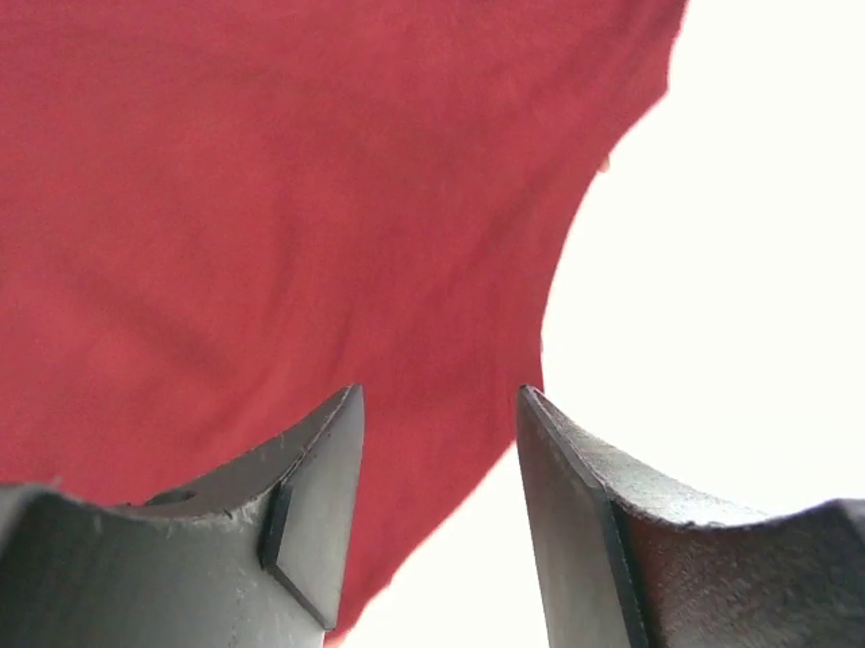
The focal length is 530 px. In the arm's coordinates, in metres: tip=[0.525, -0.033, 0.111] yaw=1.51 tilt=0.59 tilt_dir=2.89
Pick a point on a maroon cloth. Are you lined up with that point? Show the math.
Maroon cloth: pixel (272, 203)
Spot straight below the gripper: (413, 310)
Gap right in the picture: about -0.058 m
Gap up in the picture: about 0.048 m
Picture right, in the arm's axes = (cos(yaw), sin(yaw)) = (cos(1.51), sin(1.51)) = (0.061, 0.998)
Picture up, in the arm's axes = (-sin(yaw), cos(yaw)) = (-0.998, 0.061)
Move = gap right * picture right + gap up * picture up = -0.058 * (0.061, 0.998) + 0.048 * (-0.998, 0.061) = (-0.051, -0.055) m
New position = tip + move = (0.525, -0.033) + (-0.051, -0.055) = (0.474, -0.088) m
Distance to move = sqrt((-0.051)^2 + (-0.055)^2) = 0.075 m
Lined up (within 0.02 m)? 0.075 >= 0.02, so no
